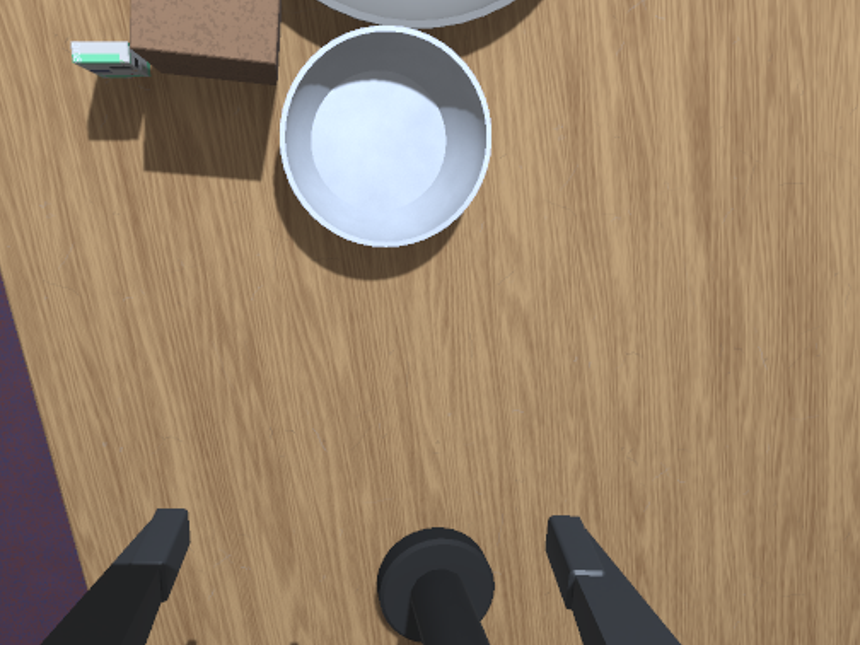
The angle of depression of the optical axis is 73 degrees.
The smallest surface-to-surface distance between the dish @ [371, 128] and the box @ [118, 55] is 3.4 inches.
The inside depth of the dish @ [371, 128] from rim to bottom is 1.5 inches.
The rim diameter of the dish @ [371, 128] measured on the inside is 5.0 inches.
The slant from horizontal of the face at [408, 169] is 0 degrees.
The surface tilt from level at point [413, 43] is 70 degrees.
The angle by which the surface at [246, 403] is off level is 0 degrees.
